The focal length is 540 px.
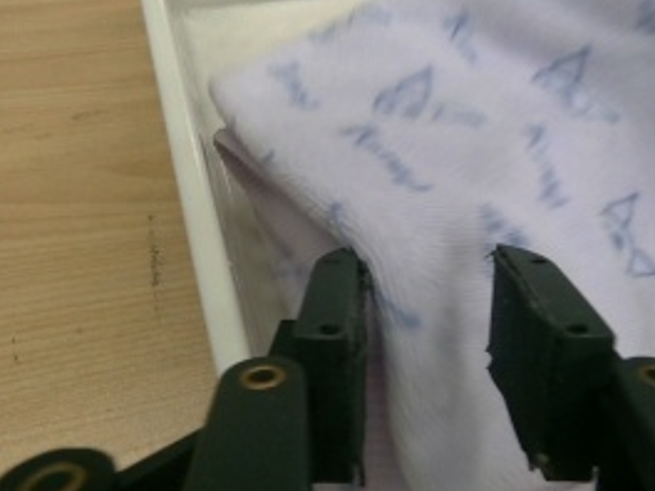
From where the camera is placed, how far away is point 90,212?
20.1 cm

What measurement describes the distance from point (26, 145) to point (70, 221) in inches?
1.63

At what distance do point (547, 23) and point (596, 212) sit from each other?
65 mm

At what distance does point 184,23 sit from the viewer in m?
0.251

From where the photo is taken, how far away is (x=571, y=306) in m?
0.077

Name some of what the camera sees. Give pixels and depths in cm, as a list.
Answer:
- cloth (594, 150): 16.1 cm

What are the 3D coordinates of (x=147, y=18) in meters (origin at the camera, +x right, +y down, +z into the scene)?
(-0.043, -0.054, 0.134)

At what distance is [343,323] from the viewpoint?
3.05 inches

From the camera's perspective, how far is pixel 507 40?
17.2cm

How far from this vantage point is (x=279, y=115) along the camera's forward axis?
0.471 feet

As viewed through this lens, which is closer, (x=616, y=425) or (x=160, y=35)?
(x=616, y=425)

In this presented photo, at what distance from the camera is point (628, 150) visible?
0.529 feet

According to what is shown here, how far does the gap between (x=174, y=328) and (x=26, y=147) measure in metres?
0.097

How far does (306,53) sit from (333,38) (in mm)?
10

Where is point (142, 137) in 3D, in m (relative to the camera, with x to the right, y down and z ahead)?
(-0.072, -0.042, 0.220)

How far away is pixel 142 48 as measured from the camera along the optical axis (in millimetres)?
246

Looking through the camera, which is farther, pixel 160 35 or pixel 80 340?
pixel 80 340
